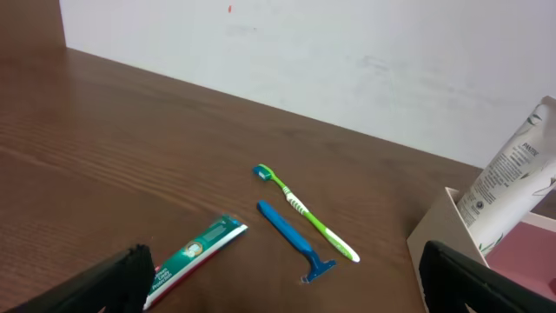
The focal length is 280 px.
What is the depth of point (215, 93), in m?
0.61
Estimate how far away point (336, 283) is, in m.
0.29
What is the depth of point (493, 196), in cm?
26.5
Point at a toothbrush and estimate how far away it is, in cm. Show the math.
Pixel: (263, 172)
Opposite edges: (257, 166), (359, 260)
Span in the image = sqrt((359 - 257)**2 + (260 - 166)**2) = 139 px
Physical span ~ 18.2 cm
Distance from the camera = focal length * physical span / span in the image = 280 * 18.2 / 139 = 36.7 cm
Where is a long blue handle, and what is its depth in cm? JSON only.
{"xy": [298, 242], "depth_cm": 30.0}
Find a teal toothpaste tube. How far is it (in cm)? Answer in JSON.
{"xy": [227, 229], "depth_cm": 29.6}
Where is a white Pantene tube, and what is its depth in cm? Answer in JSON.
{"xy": [514, 183], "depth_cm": 25.1}
